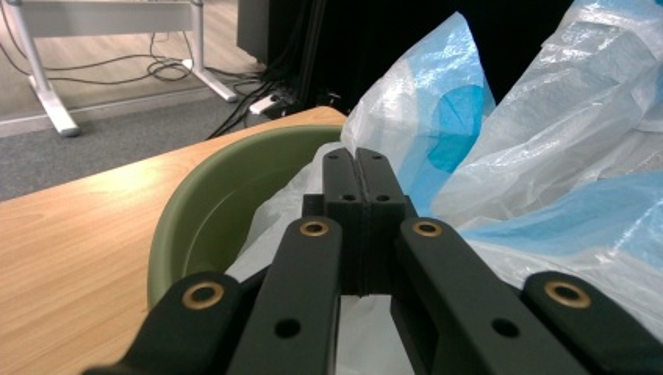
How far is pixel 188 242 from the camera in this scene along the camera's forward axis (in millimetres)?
175

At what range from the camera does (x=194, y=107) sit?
1.708m

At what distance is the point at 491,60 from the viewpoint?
114.5cm

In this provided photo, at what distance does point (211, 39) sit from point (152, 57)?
51.4 centimetres

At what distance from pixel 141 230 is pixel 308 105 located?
1458mm

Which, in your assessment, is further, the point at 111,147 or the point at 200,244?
the point at 111,147

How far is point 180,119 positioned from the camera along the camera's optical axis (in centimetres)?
160.8

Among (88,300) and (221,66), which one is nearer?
(88,300)

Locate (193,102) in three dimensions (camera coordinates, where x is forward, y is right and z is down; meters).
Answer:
(1.738, -0.710, -0.438)

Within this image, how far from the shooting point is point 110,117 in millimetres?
1503

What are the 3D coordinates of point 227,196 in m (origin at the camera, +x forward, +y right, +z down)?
(0.214, -0.066, 0.005)

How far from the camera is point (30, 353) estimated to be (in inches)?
10.70

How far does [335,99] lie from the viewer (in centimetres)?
185.6

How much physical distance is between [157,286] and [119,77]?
201.6 cm

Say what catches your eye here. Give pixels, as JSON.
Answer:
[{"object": "thin bag film", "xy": [563, 117]}]

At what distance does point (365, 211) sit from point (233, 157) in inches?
5.57

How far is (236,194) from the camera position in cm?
22.3

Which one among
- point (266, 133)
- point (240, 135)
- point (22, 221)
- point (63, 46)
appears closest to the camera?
point (266, 133)
